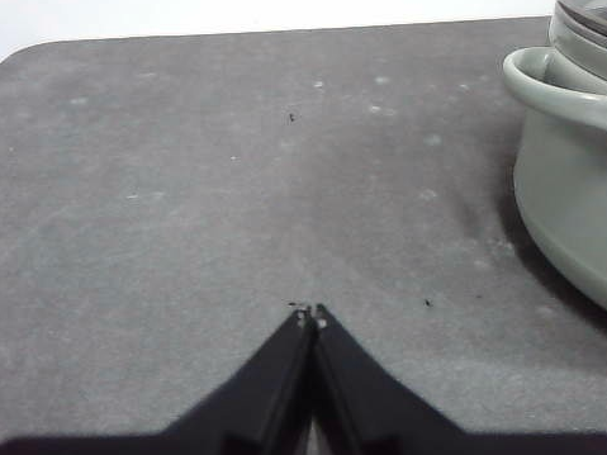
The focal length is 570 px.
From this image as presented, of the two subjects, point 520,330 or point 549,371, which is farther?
point 520,330

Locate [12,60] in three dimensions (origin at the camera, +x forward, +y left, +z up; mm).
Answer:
(708, 357, 206)

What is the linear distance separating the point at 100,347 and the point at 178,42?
53.4 centimetres

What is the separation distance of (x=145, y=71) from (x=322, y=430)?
61.3 centimetres

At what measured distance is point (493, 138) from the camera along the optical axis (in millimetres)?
468

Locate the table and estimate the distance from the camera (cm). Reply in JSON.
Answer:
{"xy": [186, 193], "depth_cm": 42.0}

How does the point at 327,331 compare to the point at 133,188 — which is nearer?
the point at 327,331

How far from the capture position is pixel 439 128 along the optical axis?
0.490 m

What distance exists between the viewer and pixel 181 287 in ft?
1.097

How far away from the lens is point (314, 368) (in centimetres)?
11.0

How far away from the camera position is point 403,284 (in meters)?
0.326

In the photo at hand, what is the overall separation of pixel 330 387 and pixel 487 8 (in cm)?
76.9

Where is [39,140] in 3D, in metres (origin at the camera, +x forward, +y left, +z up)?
(0.508, 0.231, 0.077)

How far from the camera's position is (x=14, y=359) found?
29.4 centimetres

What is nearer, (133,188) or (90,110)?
(133,188)

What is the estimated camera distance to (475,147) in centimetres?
45.7

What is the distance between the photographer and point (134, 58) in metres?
0.689

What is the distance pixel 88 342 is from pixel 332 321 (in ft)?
0.709
